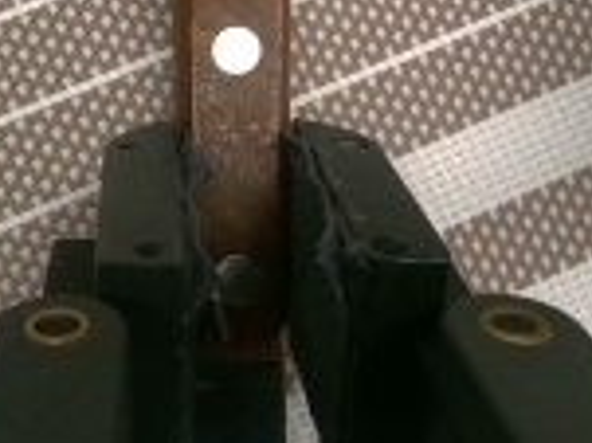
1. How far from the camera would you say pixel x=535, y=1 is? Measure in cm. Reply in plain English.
The camera is 12.3 cm from pixel x=535, y=1.
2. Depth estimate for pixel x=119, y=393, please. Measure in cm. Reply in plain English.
Close to 6.2 cm.
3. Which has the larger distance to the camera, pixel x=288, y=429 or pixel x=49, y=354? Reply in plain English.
The farther one is pixel x=288, y=429.
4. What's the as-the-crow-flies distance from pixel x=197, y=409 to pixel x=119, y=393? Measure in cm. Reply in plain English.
About 3.3 cm, straight-line.
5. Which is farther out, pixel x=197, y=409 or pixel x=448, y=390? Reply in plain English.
The farther one is pixel x=197, y=409.
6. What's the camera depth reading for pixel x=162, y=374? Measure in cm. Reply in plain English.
It's roughly 7.4 cm from the lens.
